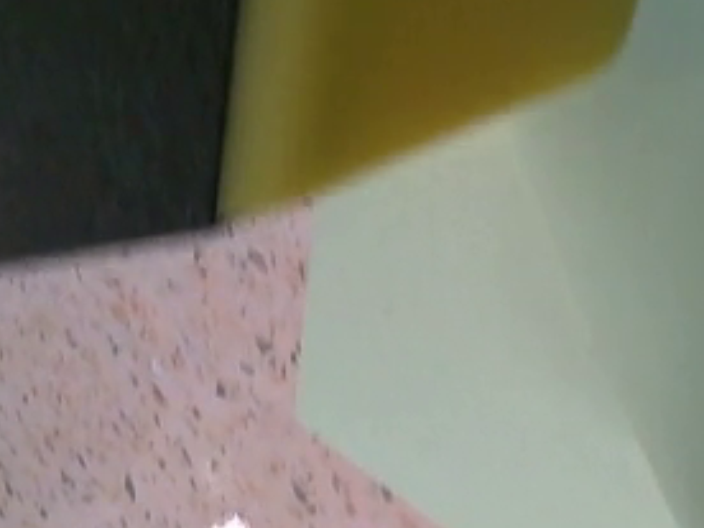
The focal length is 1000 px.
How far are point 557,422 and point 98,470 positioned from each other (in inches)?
5.15

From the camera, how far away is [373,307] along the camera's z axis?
143 mm

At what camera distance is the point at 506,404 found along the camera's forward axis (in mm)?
128

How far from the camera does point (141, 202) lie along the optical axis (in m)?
0.065

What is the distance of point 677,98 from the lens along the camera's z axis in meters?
0.100

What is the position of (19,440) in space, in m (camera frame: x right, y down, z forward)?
(-0.078, 0.042, 0.249)

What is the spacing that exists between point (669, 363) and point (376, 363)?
0.049 meters

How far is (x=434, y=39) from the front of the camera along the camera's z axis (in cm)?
6.9

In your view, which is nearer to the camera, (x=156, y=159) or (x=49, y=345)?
(x=156, y=159)

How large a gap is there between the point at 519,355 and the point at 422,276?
0.058ft

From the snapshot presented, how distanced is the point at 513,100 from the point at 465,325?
5.6 centimetres

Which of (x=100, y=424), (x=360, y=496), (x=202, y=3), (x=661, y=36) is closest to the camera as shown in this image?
(x=202, y=3)

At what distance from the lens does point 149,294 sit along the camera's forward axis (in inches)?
7.36

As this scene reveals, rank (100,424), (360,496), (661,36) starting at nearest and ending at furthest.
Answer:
(661,36) → (360,496) → (100,424)

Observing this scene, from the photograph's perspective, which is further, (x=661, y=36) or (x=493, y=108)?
(x=661, y=36)

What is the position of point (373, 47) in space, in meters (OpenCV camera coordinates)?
(0.002, -0.013, 0.065)

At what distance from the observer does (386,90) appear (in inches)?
2.65

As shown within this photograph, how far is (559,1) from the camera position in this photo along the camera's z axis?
0.076m

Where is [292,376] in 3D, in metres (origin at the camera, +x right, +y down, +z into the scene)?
(-0.009, 0.018, 0.162)

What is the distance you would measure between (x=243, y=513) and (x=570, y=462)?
0.080 meters

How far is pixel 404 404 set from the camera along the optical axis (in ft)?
0.469

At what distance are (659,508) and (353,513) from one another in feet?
0.195
